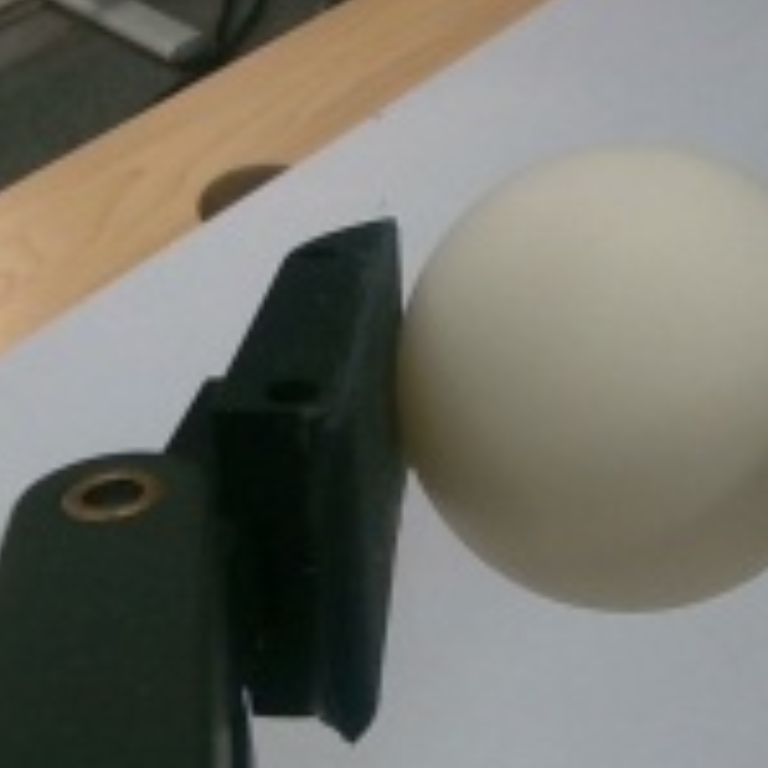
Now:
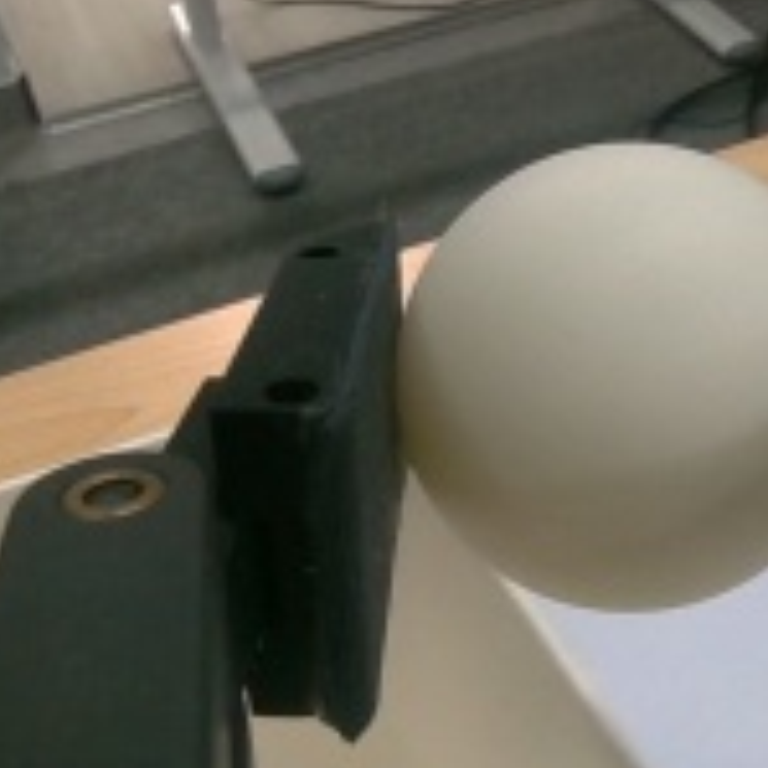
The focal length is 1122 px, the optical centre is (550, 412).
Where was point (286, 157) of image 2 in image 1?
out of view
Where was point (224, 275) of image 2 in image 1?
out of view
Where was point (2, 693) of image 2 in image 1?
on the gripper
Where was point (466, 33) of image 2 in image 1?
out of view
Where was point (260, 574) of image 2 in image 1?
on the gripper
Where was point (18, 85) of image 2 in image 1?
out of view
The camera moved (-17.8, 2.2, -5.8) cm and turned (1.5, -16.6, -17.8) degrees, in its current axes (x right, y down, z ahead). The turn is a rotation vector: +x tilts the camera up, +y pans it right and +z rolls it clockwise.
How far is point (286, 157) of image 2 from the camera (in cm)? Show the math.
In image 1: out of view, so can't triangulate
Estimated depth ≈ 158.6 cm
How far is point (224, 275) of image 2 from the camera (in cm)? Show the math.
In image 1: out of view, so can't triangulate
Estimated depth ≈ 147.0 cm
